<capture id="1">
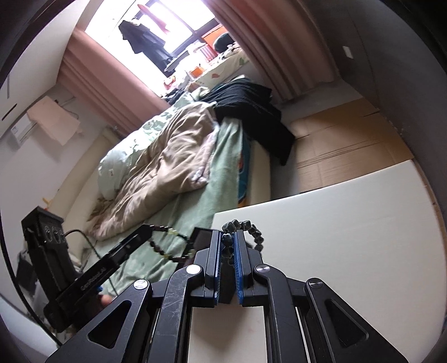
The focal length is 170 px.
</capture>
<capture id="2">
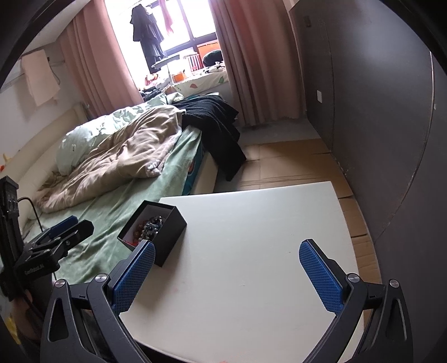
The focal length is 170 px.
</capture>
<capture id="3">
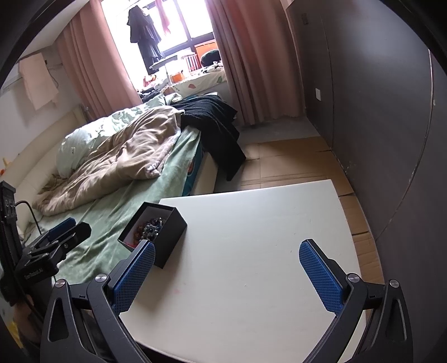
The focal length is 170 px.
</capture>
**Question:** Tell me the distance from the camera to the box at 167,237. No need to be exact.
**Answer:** around 31 centimeters

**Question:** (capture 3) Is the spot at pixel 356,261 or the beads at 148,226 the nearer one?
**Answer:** the spot at pixel 356,261

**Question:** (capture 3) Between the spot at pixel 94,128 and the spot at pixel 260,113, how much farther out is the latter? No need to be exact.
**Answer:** around 48 centimeters

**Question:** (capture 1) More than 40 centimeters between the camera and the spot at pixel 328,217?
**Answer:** nope

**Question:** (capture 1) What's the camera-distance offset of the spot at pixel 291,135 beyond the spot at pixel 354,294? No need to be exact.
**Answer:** around 87 centimeters

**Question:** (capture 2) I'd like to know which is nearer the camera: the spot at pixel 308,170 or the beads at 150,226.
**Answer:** the beads at 150,226

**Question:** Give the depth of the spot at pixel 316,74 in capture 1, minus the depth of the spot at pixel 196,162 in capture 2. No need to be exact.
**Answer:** 25 centimeters

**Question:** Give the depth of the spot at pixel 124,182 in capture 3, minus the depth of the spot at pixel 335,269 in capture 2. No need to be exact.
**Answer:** 49 centimeters

